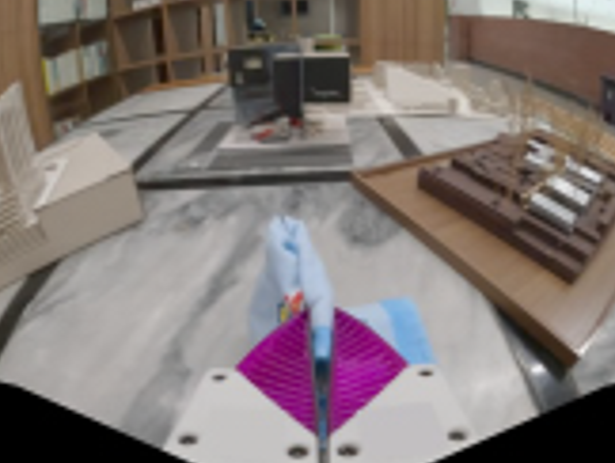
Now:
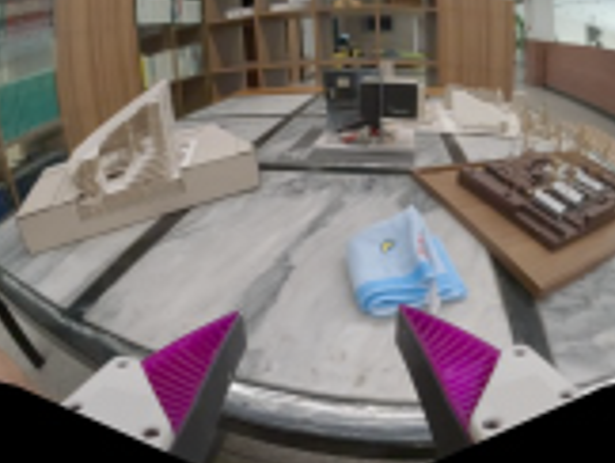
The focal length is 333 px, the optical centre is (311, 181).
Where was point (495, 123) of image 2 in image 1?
[442, 101]
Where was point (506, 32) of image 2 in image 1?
[435, 5]
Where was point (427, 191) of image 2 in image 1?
[378, 205]
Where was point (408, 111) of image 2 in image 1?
[337, 93]
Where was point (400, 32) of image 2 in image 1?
[317, 14]
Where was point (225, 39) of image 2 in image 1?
[133, 33]
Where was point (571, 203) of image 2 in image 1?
[577, 207]
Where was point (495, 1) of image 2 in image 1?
out of view
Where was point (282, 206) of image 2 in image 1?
[172, 251]
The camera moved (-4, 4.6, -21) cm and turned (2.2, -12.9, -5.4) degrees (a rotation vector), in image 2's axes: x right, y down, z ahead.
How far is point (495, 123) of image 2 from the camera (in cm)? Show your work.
Match in image 1: (442, 101)
Lens distortion: too large to triangulate
Depth ≈ 104.9 cm
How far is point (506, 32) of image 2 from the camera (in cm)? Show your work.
Match in image 1: (435, 5)
Lens distortion: too large to triangulate
Depth ≈ 226.3 cm
